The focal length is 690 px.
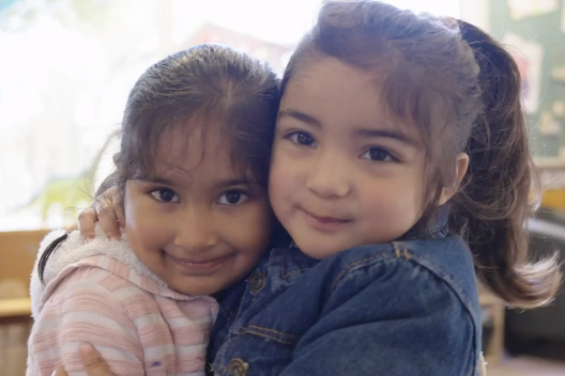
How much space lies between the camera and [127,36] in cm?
380

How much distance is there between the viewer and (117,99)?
12.4 ft

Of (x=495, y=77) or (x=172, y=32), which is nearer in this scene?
(x=495, y=77)

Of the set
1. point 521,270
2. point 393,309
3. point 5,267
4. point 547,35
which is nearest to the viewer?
point 393,309

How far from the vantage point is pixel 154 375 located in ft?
3.00

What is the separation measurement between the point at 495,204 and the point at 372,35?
390 mm

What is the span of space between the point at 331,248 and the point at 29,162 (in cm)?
308

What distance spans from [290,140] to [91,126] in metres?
3.00

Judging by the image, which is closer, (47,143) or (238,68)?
(238,68)

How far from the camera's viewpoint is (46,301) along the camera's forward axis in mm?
985

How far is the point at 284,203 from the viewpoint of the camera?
2.96 feet

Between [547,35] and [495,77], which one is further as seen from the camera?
[547,35]

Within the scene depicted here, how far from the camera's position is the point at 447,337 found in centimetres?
75

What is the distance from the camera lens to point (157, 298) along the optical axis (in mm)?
960

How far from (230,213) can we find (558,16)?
4.91 metres

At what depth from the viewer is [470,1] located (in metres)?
5.08

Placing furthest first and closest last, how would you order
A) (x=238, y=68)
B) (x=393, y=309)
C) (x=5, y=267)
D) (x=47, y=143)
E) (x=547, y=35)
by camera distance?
1. (x=547, y=35)
2. (x=47, y=143)
3. (x=5, y=267)
4. (x=238, y=68)
5. (x=393, y=309)

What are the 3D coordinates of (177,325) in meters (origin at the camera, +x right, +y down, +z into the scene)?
(-0.14, 0.19, 0.95)

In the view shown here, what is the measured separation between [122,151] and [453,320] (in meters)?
0.51

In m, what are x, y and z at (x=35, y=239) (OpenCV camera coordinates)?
(-1.08, 0.23, 3.10)

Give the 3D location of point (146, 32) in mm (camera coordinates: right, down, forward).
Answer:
(-753, -861, 3862)

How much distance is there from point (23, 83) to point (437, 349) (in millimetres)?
3269

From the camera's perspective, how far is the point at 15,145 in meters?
3.60
